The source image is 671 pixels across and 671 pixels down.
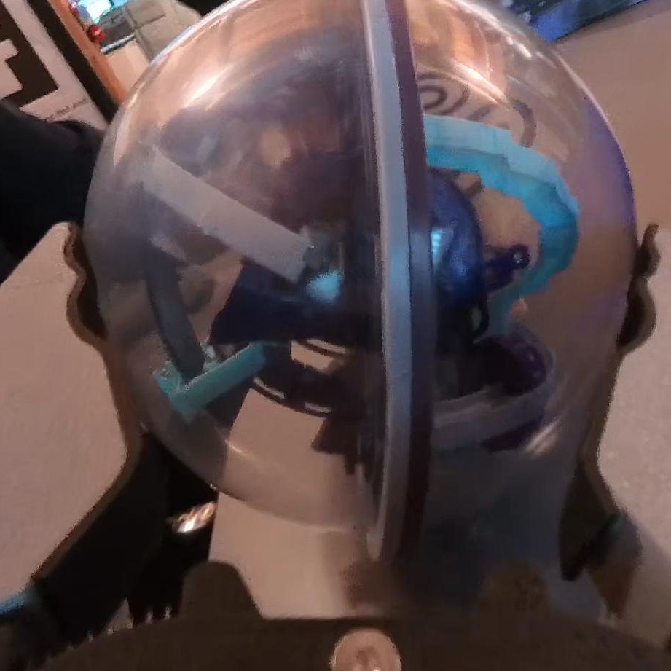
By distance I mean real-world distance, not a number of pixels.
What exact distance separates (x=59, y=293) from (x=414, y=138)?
66 millimetres

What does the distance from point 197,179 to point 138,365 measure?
1.60 inches

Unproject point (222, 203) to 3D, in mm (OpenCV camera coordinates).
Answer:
(-21, -26, 109)

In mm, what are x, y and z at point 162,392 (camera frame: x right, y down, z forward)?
(-35, 10, 124)

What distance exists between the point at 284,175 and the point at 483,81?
4.4cm

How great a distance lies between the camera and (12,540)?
0.223 feet

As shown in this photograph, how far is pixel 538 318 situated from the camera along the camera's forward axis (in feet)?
0.37

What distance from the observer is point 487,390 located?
0.11 meters

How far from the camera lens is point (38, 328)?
9.5cm

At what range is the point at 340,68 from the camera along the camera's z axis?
0.10 metres

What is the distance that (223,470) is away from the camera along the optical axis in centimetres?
12.8

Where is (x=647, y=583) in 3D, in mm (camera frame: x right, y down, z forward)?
(34, 26, 66)

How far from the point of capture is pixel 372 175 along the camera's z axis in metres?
0.10

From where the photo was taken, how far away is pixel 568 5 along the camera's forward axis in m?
0.49

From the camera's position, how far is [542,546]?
17.7cm
